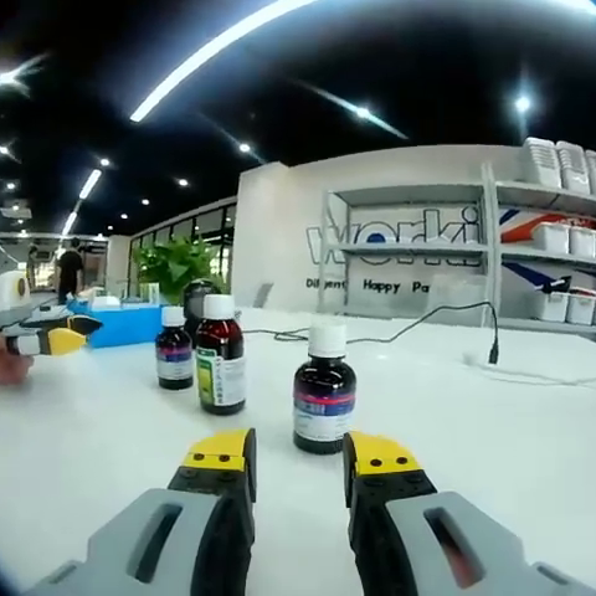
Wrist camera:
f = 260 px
A string stretched from the taller bottle at (220, 355) to the small bottle at (174, 352) would measure 9.9cm.
Comparing how far the small bottle at (174, 352) and the purple-labelled bottle at (324, 392) are from the camera, the farther is the small bottle.
The real width of the purple-labelled bottle at (324, 392) is roughly 4.6cm.
